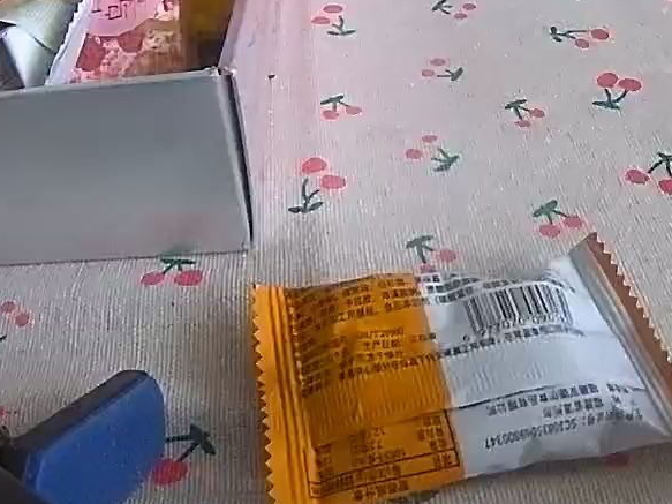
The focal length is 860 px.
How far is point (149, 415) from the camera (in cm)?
12.7
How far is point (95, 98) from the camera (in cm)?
15.4
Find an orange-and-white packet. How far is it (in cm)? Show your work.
Pixel: (401, 382)
Edge pixels: (261, 405), (660, 344)
Size in the image = sqrt((660 - 261)^2 + (405 - 344)^2) = 404 px
Physical size ≈ 7.3 cm
Depth = focal length * physical size / size in the image = 860 * 7.3 / 404 = 15.5 cm
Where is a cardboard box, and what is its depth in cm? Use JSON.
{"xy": [88, 168], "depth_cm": 16.4}
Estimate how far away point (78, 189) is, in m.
0.167
